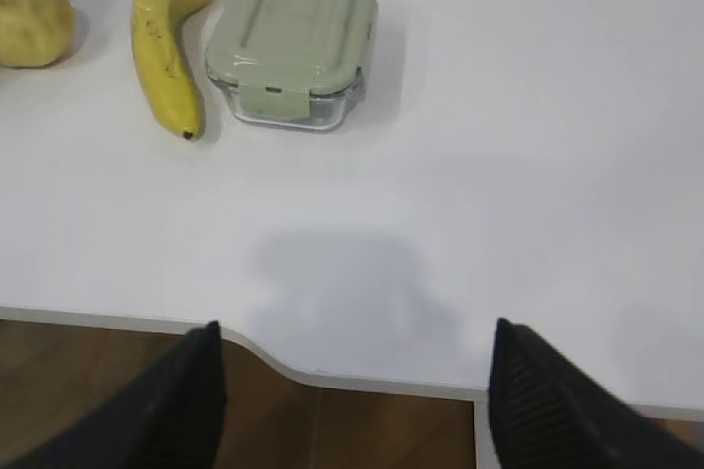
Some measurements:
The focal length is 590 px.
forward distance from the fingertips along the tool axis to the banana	34.6 cm.
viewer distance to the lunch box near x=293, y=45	40.3 cm.
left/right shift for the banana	Left by 13.0 cm.
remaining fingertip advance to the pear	35.8 cm.
